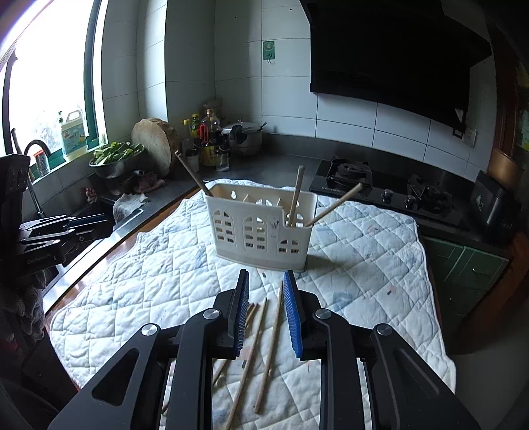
I need the actual distance from the white utensil holder seen at 248,218 to the stove seen at 390,197, not the on-screen one. Looks like 25 inches.
More than 5 inches wide: is that true of the white utensil holder seen at 248,218? yes
Which has the lower depth value, the white quilt seen at 366,272 or the stove seen at 390,197? The closer one is the white quilt.
depth of the white utensil holder seen at 248,218 The depth is 13 inches.
What's the camera depth reading for the wooden chopping block seen at 155,133? It's about 29 inches away.
